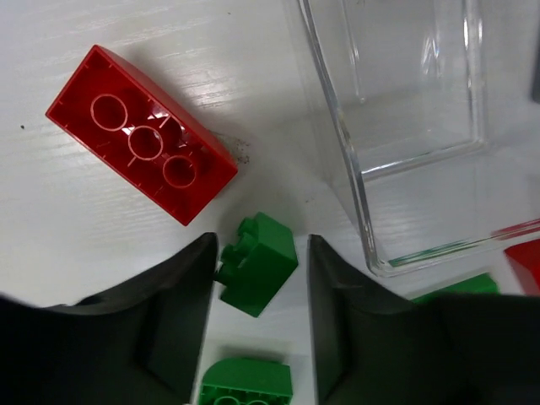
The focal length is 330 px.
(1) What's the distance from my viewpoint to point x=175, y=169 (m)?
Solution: 0.125 metres
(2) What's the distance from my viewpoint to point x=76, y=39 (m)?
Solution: 0.126 metres
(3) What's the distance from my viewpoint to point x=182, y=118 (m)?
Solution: 0.120 metres
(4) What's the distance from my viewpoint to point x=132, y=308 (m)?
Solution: 0.068 metres
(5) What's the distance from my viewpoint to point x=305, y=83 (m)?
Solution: 0.136 metres
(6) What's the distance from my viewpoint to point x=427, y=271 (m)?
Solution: 0.171 metres
